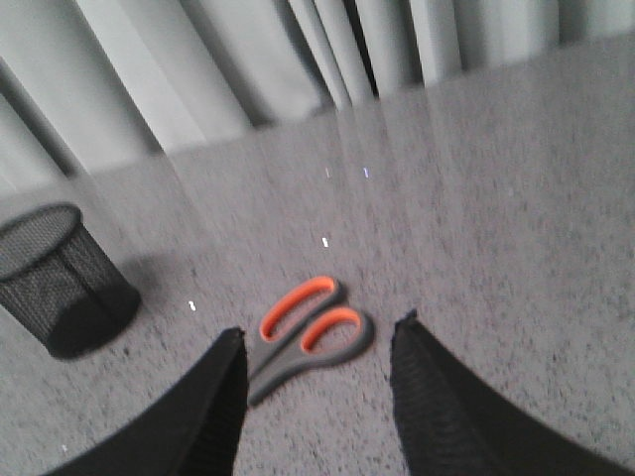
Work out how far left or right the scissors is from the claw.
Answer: left 2.3cm
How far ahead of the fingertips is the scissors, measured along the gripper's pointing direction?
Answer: ~16.9cm
